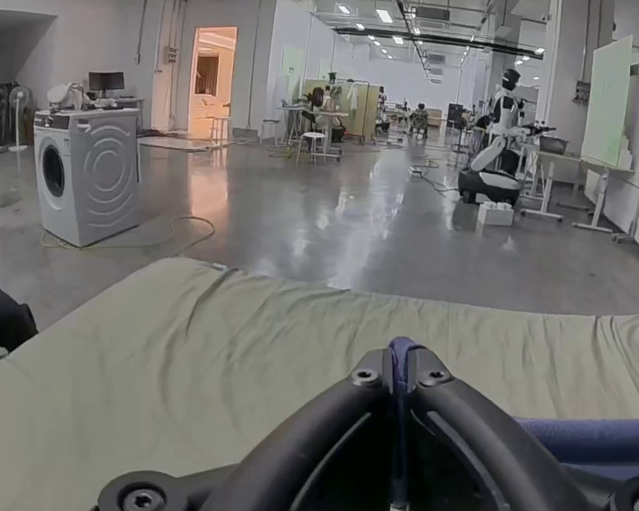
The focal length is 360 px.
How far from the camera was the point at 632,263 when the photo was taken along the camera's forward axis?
2.319 metres

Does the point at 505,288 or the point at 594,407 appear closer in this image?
the point at 594,407

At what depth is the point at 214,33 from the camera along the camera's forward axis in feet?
21.200

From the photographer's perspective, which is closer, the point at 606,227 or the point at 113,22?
the point at 606,227

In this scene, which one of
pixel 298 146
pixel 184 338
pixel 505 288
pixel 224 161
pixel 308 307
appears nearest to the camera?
pixel 184 338

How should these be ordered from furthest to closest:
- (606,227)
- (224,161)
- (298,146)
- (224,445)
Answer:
(298,146)
(224,161)
(606,227)
(224,445)

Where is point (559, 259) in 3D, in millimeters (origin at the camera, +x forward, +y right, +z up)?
(2430, 1846, -94)

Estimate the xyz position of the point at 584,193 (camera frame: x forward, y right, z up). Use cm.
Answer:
(426.1, 381.4, 79.6)

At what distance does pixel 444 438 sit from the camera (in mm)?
75

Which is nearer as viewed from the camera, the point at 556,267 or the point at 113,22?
the point at 556,267

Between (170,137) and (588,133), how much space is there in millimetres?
6884

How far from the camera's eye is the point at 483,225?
3.163 metres

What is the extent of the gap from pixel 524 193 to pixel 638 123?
5.441ft

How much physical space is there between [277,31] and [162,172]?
12.524 feet

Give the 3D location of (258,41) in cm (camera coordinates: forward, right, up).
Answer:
(615.0, -133.8, 398.1)

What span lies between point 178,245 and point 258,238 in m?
0.578

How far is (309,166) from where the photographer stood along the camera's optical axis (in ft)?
16.698

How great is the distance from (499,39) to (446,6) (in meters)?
1.373

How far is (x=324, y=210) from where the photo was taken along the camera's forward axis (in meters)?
3.366

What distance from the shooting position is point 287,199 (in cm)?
361.1

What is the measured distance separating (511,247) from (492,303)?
1.011 meters

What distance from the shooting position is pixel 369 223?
311.2 centimetres

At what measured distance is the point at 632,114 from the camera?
2.627m
